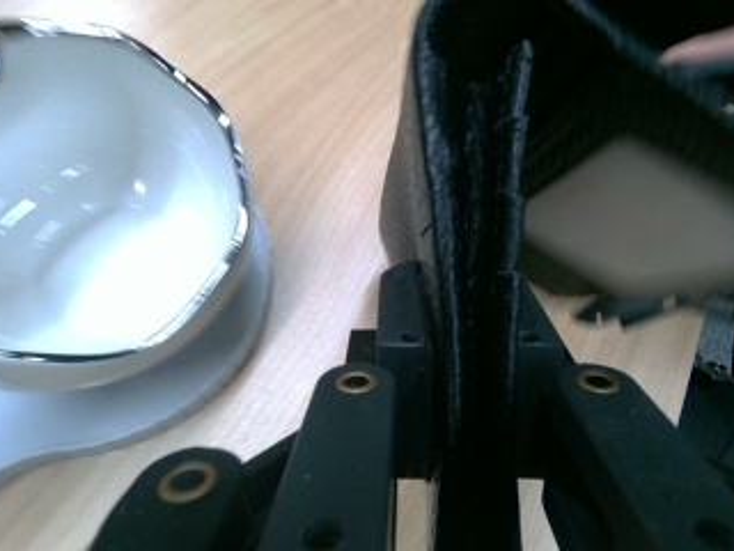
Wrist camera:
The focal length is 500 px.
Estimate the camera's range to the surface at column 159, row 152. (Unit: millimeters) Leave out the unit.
248
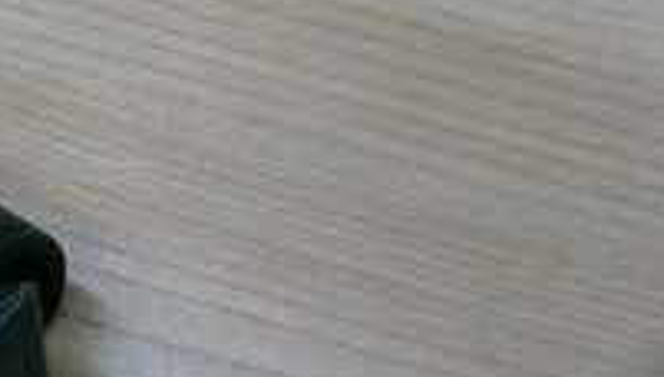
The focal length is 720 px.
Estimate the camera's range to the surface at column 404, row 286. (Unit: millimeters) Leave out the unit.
106
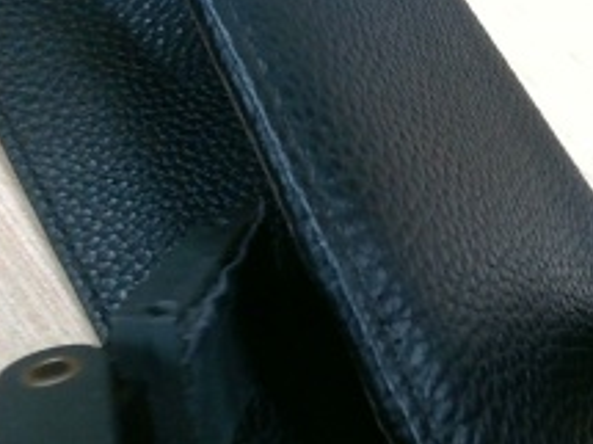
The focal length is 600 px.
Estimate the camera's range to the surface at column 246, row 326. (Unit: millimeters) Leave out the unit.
81
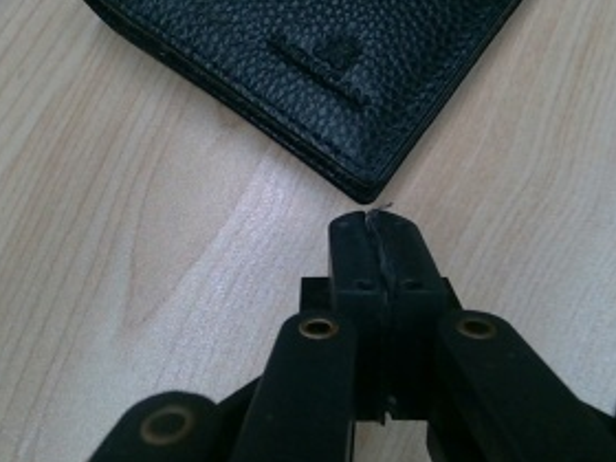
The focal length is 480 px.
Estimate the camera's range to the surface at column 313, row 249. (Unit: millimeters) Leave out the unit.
120
